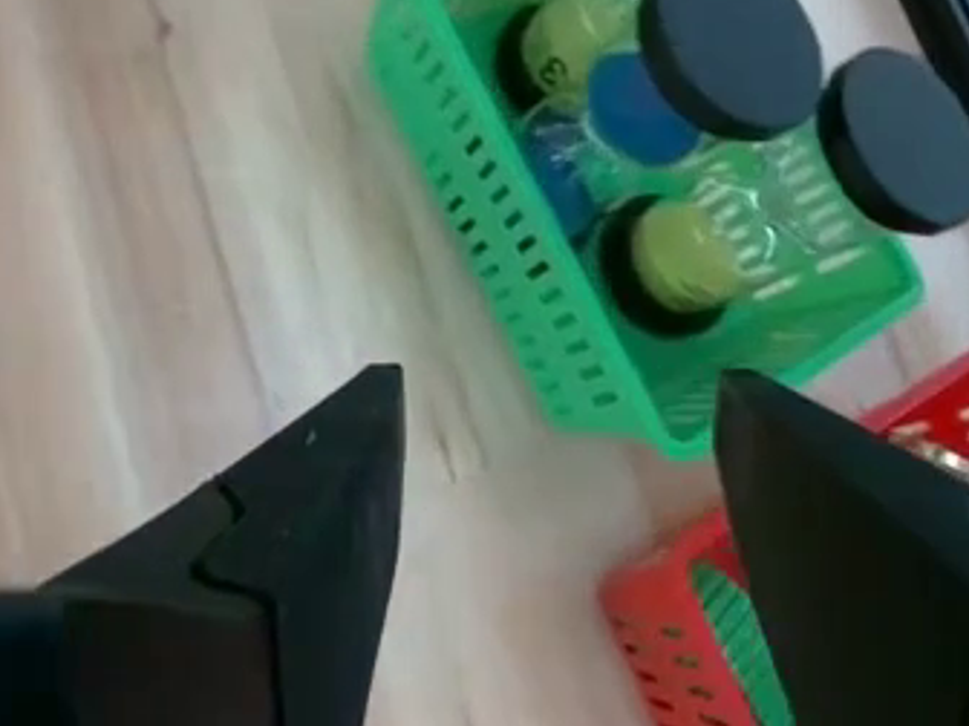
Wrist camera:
Ignoring sideways offset, the green tray seen at (503, 188) is ahead of the fingertips along the tool axis by 13 centimeters.
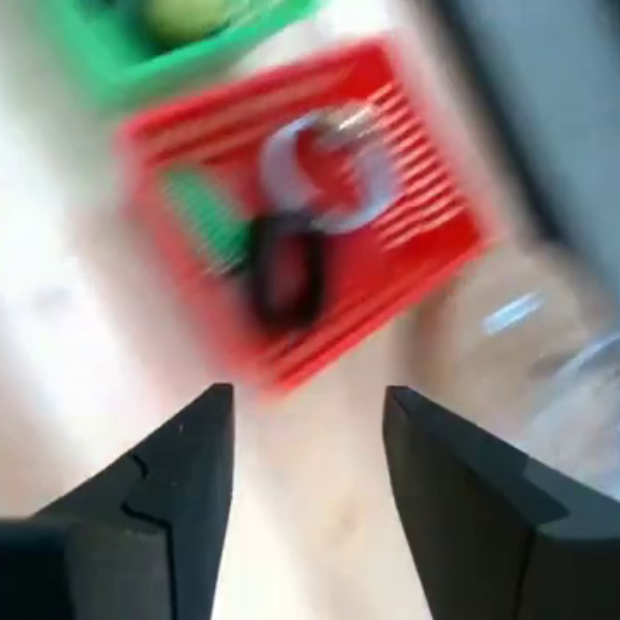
Ignoring sideways offset, the black clip seen at (283, 278) is ahead of the fingertips along the tool axis by 13 centimeters.
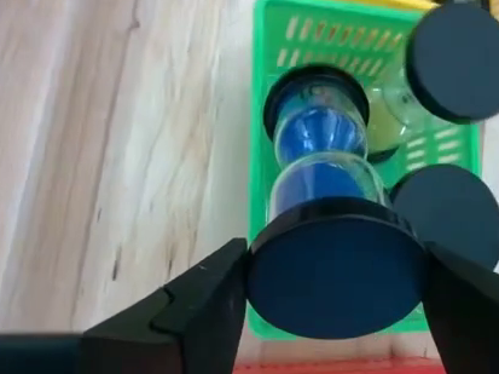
Ignoring sideways offset, the green tray seen at (277, 24) is ahead of the fingertips along the tool axis by 11 centimeters.
